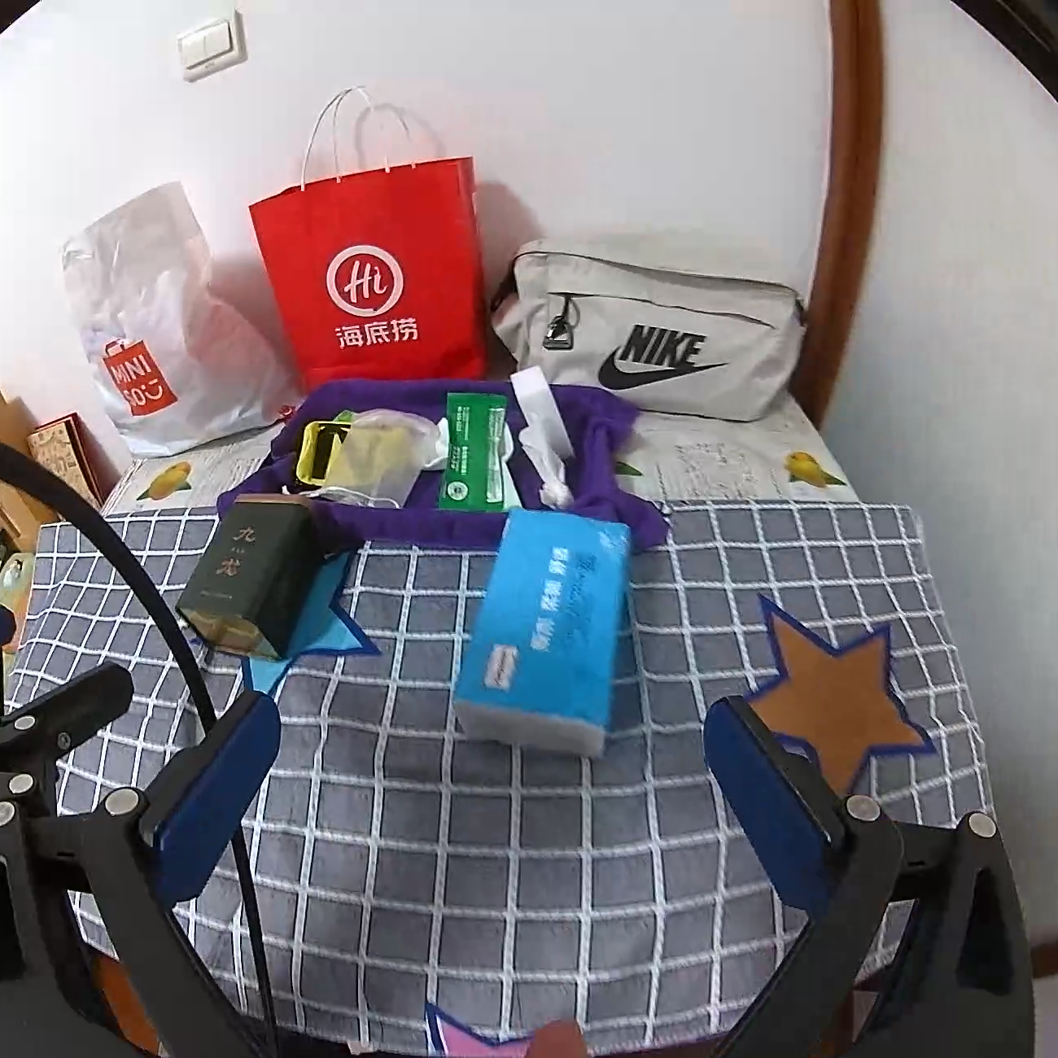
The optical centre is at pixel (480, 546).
### Output the position of the grey Nike pouch relative to the camera: x, y, z in inches, axes x right, y up, z backward.
(6.7, 9.3, -18.6)

### Where would the blue tissue pack be in the camera's coordinate system (x right, y up, z backward)? Give x, y, z in inches.
(1.2, -1.8, -11.5)

### With the camera at the origin and axes x right, y up, z backward, what are the coordinates of the green packet in inches?
(-0.7, 3.5, -17.4)

